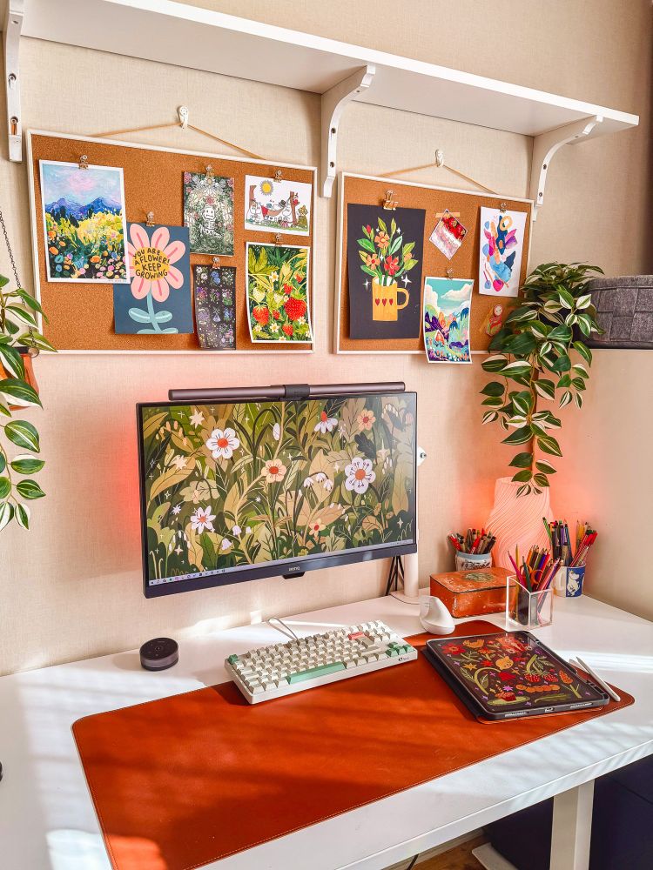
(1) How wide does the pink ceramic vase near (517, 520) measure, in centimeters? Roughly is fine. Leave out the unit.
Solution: 12
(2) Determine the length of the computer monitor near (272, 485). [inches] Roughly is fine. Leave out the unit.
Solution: 21
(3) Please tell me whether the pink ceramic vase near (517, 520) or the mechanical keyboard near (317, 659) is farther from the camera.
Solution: pink ceramic vase
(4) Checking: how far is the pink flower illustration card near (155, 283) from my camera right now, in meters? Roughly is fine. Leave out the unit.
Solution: 1.70
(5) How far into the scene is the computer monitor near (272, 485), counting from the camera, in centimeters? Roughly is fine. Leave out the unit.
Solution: 176
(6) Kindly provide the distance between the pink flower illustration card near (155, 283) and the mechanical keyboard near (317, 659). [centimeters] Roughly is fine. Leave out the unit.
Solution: 75
